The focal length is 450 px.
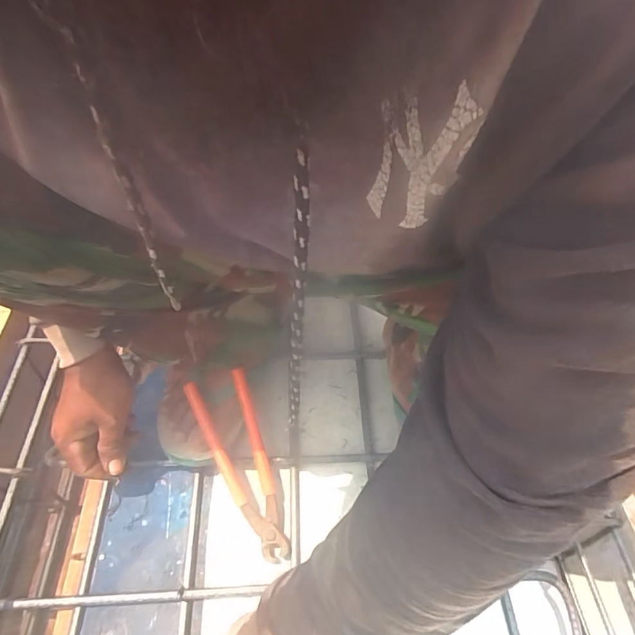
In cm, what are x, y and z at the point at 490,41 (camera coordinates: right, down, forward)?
(5.0, -8.0, 13.1)

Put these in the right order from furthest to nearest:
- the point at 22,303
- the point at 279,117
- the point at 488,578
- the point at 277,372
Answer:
1. the point at 277,372
2. the point at 22,303
3. the point at 488,578
4. the point at 279,117

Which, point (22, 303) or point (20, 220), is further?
point (22, 303)

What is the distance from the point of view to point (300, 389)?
0.652 metres

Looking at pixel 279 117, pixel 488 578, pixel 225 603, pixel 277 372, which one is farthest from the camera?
pixel 277 372

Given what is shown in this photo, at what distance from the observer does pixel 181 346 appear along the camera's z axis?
506 millimetres

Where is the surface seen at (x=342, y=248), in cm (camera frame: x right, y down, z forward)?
(1.4, -3.7, 24.2)

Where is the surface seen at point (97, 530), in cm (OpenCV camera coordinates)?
(-25.1, 24.3, 51.1)

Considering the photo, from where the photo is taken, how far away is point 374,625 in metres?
0.272

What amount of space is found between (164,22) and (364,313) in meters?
0.567

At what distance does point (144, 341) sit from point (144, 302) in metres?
0.091

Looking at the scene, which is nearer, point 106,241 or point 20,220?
point 20,220

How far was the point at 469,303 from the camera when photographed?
203 mm

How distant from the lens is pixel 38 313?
400 mm

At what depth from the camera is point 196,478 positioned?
55.1cm

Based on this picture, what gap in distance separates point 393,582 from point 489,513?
7.9cm

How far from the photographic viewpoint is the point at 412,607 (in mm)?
251

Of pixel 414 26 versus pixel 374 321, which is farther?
pixel 374 321

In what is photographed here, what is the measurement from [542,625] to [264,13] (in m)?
0.608

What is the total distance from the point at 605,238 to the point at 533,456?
0.100 meters

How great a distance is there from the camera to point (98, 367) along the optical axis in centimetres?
47.5

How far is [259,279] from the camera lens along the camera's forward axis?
16.89 inches

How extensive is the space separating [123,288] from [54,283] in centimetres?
4.7
